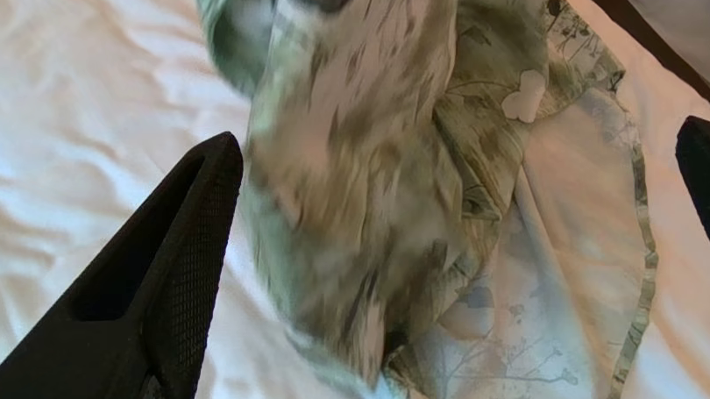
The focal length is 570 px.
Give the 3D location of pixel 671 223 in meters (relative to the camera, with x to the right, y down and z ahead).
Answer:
(0.230, 0.017, 0.389)

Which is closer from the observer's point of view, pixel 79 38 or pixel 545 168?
pixel 545 168

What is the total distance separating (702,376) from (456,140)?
20.9cm

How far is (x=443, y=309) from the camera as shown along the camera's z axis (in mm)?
313

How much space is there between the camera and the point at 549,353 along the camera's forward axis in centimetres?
31.6

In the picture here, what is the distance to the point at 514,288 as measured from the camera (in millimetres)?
333

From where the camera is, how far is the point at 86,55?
1.459 ft

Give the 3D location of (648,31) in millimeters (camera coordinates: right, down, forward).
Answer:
(553, -317, 996)

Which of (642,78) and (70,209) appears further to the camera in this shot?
(642,78)

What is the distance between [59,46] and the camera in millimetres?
447

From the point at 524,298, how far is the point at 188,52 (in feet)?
1.04

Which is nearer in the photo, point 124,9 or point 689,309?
point 689,309

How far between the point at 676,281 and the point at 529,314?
0.391 ft

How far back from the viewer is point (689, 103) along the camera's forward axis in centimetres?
47.6

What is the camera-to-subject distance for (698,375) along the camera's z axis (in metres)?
0.33

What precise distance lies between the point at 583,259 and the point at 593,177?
72 millimetres

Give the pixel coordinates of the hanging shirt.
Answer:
(373, 109)

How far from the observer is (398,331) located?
12.15 inches
